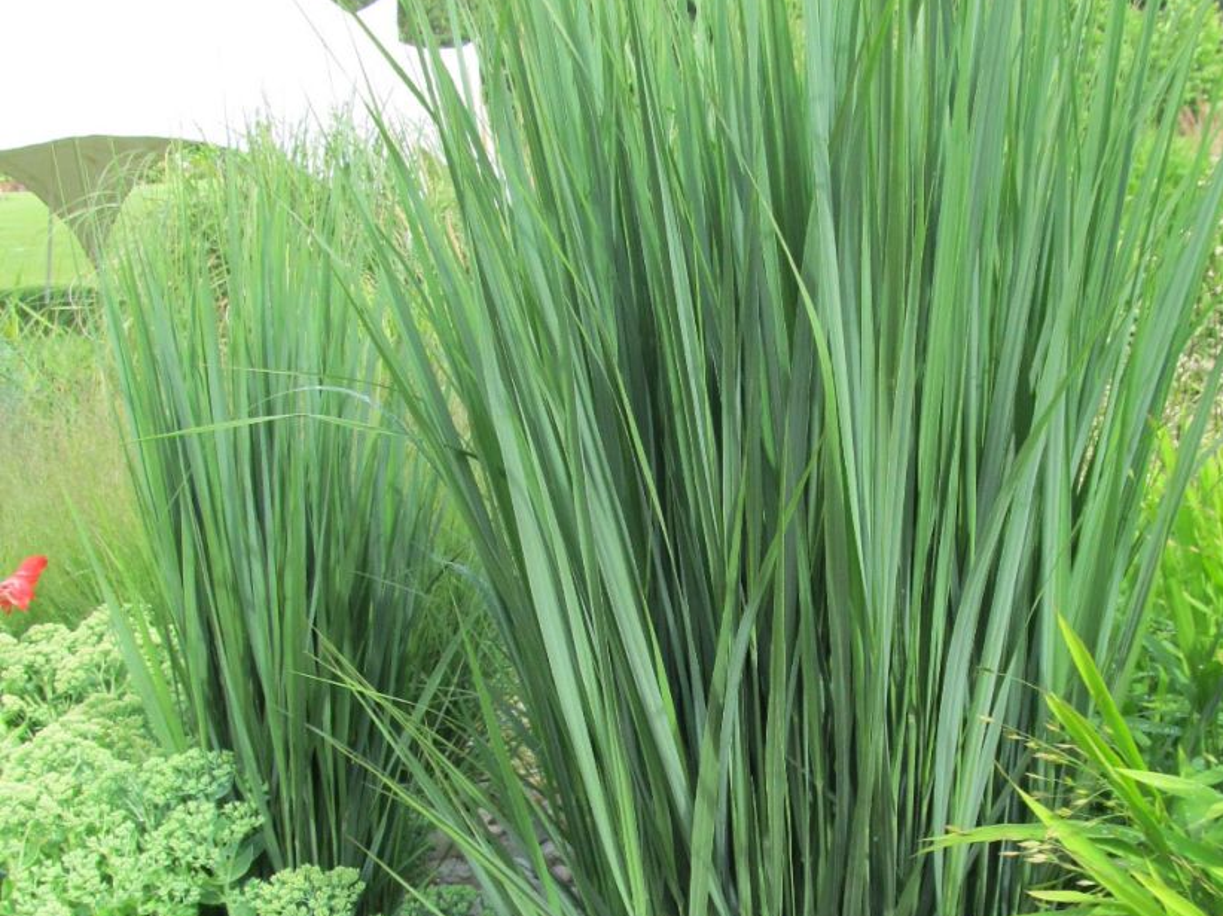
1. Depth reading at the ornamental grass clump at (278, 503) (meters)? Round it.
2.6 meters
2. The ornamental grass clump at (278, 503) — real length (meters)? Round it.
1.2 meters
